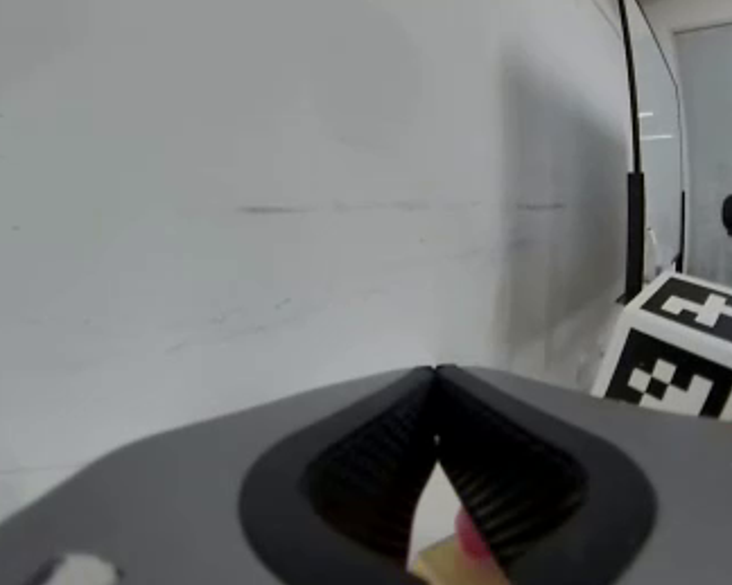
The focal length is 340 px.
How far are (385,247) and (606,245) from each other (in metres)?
1.28

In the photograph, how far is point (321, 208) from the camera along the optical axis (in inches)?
19.78

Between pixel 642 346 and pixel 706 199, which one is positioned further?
pixel 706 199

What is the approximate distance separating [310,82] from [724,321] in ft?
1.76

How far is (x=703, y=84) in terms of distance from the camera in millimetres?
1379

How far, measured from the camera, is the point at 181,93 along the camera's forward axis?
360 mm

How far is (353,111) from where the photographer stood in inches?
19.51

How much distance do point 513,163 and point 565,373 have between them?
2.779ft

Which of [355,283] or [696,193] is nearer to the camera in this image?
[355,283]

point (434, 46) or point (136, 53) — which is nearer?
point (136, 53)

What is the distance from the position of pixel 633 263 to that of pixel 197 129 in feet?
2.82

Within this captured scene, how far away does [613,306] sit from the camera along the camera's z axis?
1480 millimetres

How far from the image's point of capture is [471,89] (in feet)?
2.10

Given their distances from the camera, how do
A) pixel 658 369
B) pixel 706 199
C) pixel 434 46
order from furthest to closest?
pixel 706 199 → pixel 434 46 → pixel 658 369

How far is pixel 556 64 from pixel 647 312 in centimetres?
119.1

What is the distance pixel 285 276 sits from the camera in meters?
0.49

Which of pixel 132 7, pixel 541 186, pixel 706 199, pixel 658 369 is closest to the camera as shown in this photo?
pixel 658 369

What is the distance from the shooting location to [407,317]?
0.64 meters

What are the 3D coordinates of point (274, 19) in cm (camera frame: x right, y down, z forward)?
(-15.0, -38.4, 39.0)

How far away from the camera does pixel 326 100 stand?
46.7 cm

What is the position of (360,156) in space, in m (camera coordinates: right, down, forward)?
(-0.013, -0.217, 0.521)

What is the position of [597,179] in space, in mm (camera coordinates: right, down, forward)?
(968, -437, 1161)

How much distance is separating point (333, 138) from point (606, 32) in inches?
74.04
